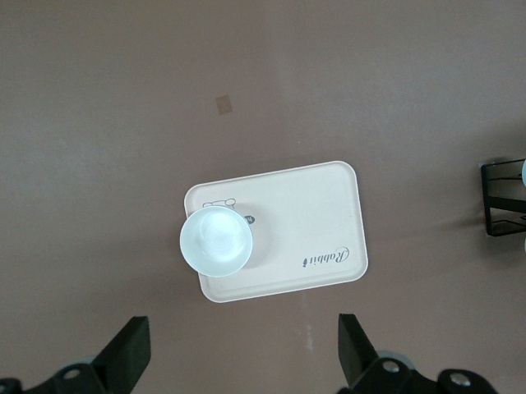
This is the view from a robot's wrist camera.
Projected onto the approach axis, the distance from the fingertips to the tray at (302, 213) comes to 16.1 inches.
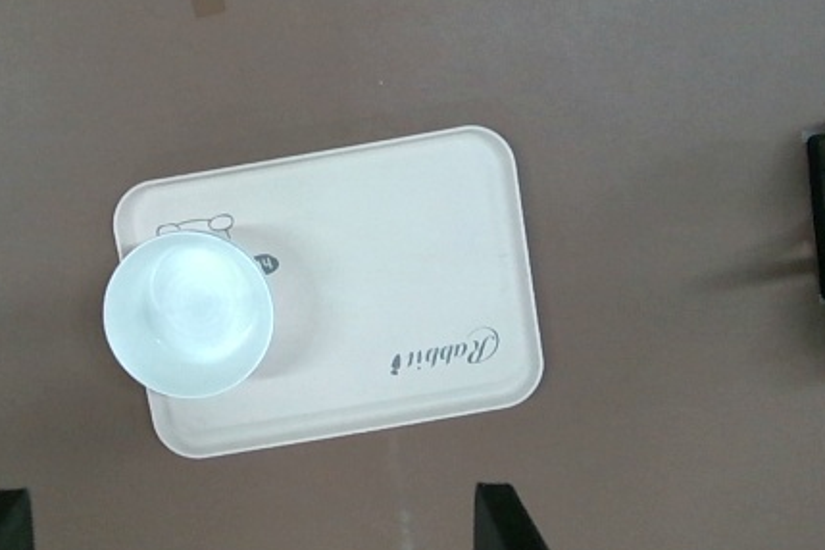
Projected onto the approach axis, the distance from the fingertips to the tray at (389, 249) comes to 16.1 inches.
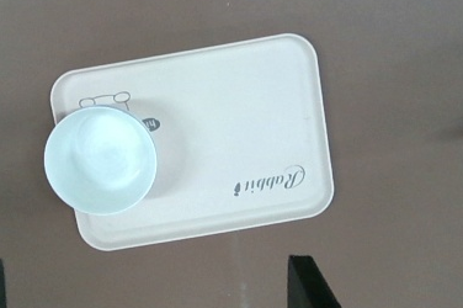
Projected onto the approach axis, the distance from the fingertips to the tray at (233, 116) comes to 15.4 inches.
